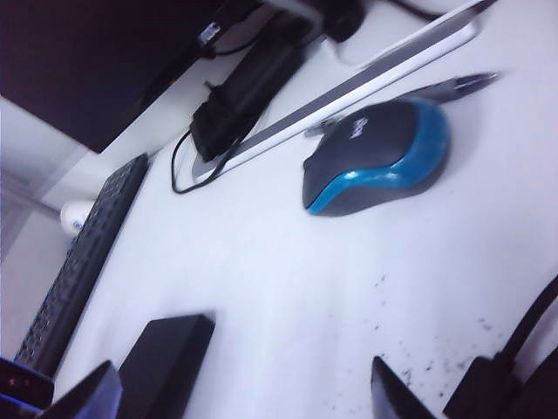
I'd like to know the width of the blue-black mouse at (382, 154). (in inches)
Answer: About 2.0 inches
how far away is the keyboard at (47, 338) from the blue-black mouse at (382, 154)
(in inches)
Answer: About 18.6 inches
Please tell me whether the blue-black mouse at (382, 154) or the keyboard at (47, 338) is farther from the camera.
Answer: The keyboard
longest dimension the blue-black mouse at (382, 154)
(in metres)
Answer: About 0.085 metres
